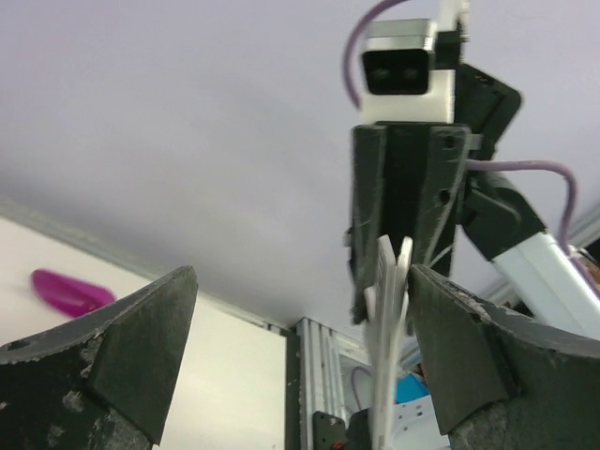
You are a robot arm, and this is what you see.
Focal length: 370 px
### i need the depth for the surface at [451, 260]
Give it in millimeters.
The camera is 243 mm from the surface at [451, 260].

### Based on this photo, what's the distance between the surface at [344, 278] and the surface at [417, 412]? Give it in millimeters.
approx 316 mm

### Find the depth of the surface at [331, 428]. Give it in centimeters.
Roughly 63.6 cm.

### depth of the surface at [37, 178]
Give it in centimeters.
Around 59.5 cm.

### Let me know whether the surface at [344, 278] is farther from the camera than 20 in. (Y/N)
Y.

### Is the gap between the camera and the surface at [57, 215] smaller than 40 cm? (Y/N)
N.

